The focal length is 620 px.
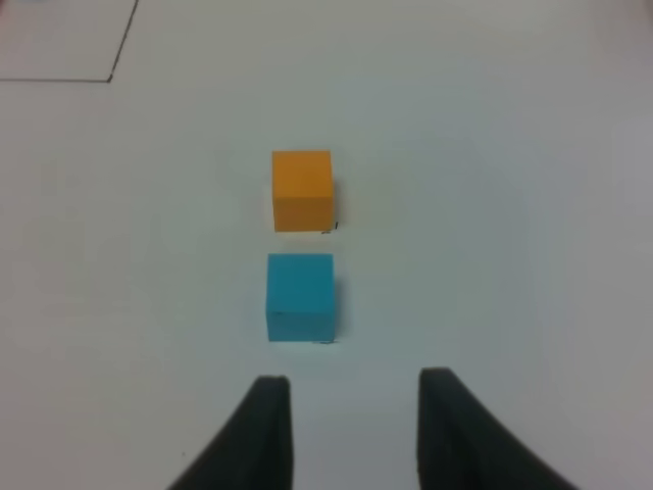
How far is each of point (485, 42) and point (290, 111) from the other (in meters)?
0.197

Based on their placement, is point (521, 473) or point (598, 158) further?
point (598, 158)

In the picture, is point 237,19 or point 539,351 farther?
point 237,19

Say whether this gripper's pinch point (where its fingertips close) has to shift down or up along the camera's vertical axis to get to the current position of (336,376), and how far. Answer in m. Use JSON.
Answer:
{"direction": "down", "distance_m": 0.050}

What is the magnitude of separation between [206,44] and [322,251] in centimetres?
24.1

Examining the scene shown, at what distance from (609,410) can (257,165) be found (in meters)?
0.292

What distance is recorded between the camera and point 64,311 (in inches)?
15.77

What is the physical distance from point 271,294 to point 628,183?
0.293m

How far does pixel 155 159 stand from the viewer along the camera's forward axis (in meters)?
0.475

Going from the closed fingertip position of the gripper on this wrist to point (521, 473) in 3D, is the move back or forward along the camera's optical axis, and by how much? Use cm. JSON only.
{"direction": "back", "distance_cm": 3.9}

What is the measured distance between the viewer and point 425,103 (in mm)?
520

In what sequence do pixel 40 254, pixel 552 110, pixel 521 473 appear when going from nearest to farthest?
1. pixel 521 473
2. pixel 40 254
3. pixel 552 110

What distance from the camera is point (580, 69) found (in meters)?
0.549

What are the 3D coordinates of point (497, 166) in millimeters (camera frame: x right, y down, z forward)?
(130, -61, 482)

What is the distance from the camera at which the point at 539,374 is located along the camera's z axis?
0.386 metres

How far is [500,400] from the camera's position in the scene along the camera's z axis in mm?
375

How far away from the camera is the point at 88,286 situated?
412mm

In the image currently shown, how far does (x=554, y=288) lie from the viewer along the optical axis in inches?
16.58

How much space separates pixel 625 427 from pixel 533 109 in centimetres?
26.6

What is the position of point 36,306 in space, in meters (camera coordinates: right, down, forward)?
(-0.187, 0.039, 0.402)

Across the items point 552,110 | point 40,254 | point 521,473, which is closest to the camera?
point 521,473

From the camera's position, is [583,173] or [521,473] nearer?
[521,473]

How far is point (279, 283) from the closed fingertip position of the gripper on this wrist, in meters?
0.252

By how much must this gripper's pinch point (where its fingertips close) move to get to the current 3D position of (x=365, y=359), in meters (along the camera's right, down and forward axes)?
(0.021, 0.041, 0.267)

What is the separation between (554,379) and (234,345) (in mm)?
199

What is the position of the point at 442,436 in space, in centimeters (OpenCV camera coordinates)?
(1.8, 3.0, 9.7)

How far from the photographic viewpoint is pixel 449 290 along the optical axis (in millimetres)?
417
